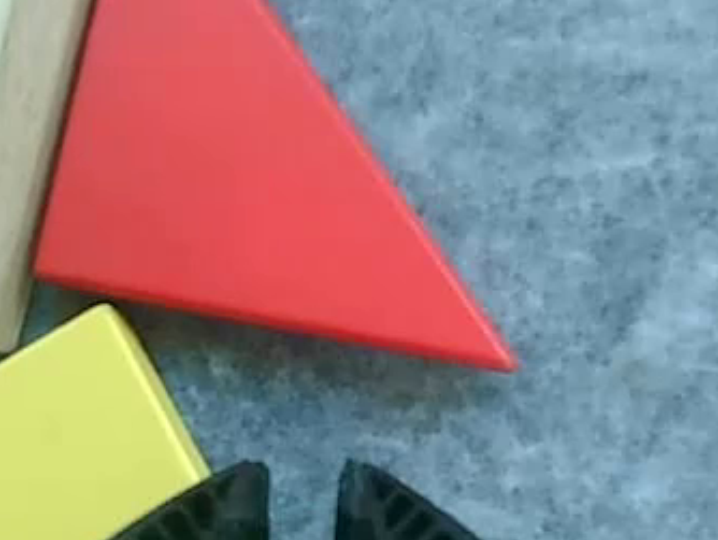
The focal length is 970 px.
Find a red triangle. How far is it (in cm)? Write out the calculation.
Pixel: (220, 190)
Opposite edges: (67, 286), (331, 101)
Apparent span = √((331 - 67)² + (286 - 101)²) = 322 px
True span ≈ 4.4 cm
Distance from the camera = focal length × true span / apparent span = 970 × 4.4 / 322 = 13.3 cm
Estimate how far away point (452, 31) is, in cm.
14.1
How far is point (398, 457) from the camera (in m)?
0.13
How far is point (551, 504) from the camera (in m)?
0.13
